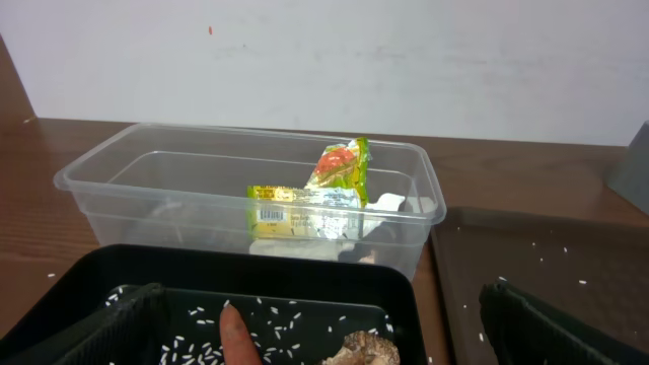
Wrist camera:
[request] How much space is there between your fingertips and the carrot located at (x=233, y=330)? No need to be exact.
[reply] 18 centimetres
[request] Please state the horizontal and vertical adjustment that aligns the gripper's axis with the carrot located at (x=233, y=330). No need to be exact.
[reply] left by 7 centimetres, then down by 13 centimetres
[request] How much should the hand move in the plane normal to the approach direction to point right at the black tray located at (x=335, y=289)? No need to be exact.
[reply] right by 1 centimetre, down by 13 centimetres
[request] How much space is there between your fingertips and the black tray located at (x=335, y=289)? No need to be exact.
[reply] 20 centimetres
